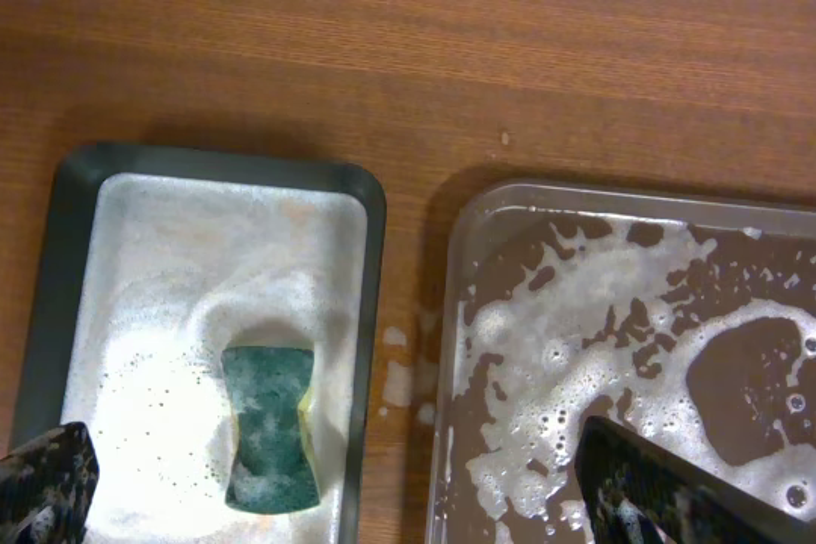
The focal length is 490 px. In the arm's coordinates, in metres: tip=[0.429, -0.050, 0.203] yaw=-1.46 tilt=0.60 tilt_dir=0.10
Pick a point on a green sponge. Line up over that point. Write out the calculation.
Green sponge: pixel (272, 488)
Where the gripper would land: (335, 377)
Error right in the picture ≈ -0.032 m
Error up in the picture ≈ -0.057 m
Picture right, in the arm's axes = (cos(yaw), sin(yaw)) = (cos(-1.46), sin(-1.46)) = (0.111, -0.994)
Picture up, in the arm's axes = (-sin(yaw), cos(yaw)) = (0.994, 0.111)
Move = error right × picture right + error up × picture up = -0.032 × (0.111, -0.994) + (-0.057) × (0.994, 0.111) = (-0.060, 0.025) m
New position = tip + move = (0.429, -0.050) + (-0.060, 0.025) = (0.369, -0.025) m
Distance to move = √((-0.060)² + 0.025²) = 0.065 m
Lined up to begin with (within 0.02 m)? 0.065 ≥ 0.02, so no
